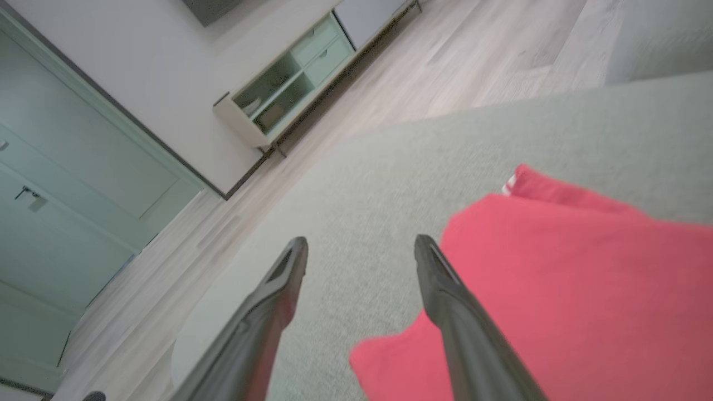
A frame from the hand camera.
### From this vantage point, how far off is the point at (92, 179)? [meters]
1.98 meters

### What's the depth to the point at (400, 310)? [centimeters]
19 centimeters

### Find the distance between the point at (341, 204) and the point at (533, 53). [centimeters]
113 centimeters

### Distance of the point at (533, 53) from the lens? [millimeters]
998 millimeters

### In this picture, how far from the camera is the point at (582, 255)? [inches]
5 inches

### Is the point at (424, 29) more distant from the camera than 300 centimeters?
No

